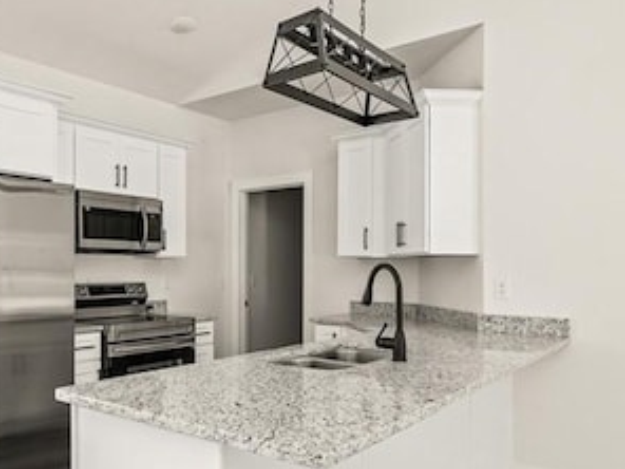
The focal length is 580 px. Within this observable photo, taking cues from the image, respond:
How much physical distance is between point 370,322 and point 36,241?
7.59 ft

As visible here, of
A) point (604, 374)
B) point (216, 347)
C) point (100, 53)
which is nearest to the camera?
point (604, 374)

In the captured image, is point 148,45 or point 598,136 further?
point 148,45

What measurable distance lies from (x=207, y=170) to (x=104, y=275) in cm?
151

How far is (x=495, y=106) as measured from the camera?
3.70 m

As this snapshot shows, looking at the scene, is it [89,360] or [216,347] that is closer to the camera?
[89,360]

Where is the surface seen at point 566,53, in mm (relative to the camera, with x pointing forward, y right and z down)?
(3484, 1400, -998)

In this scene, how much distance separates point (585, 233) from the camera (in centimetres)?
339

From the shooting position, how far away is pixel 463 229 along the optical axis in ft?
12.2

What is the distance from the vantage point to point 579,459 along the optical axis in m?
3.35

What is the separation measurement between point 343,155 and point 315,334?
1362 millimetres

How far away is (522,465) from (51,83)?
13.2 feet

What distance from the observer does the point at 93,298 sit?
4184mm

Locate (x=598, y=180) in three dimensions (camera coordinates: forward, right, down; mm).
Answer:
(3371, 1536, -282)

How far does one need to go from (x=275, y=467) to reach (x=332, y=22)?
4.48ft

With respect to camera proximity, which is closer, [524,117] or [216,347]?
[524,117]

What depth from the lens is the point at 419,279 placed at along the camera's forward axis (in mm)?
4392

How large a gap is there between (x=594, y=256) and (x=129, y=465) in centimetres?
277

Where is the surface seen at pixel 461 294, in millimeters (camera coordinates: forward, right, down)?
(3895, 949, 402)

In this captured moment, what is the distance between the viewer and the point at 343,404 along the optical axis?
1606 mm

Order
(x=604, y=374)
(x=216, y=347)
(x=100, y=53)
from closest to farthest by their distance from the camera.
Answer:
(x=604, y=374), (x=100, y=53), (x=216, y=347)

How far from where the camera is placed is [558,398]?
135 inches

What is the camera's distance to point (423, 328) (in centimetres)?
378
